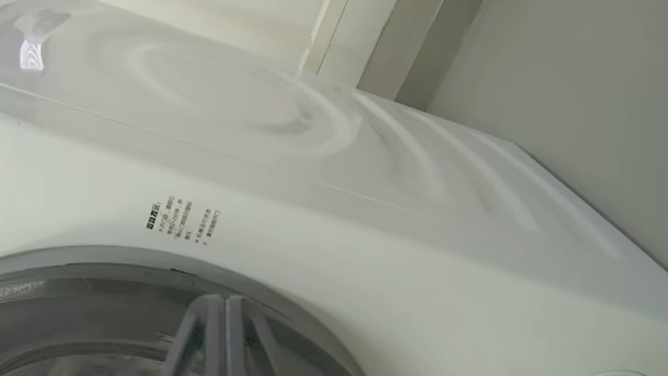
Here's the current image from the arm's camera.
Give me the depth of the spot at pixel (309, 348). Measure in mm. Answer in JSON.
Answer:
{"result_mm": 382}
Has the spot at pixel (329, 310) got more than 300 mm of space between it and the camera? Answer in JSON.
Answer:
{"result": true}
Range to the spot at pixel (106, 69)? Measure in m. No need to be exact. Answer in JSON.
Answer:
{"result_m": 0.46}
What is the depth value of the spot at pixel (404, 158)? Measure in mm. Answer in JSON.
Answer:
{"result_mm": 559}
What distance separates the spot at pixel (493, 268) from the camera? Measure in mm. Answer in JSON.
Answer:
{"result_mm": 427}
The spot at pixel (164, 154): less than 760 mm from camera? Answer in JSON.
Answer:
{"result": true}
